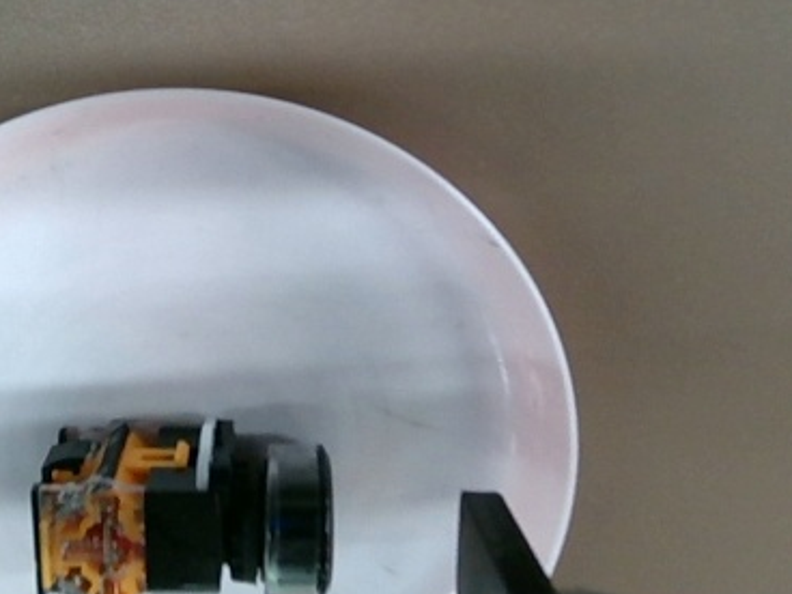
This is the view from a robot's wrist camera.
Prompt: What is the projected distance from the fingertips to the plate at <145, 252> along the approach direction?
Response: 1.4 inches

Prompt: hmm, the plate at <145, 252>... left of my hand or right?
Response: left

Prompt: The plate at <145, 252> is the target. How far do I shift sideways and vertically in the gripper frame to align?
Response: left by 0.8 inches, up by 1.8 inches

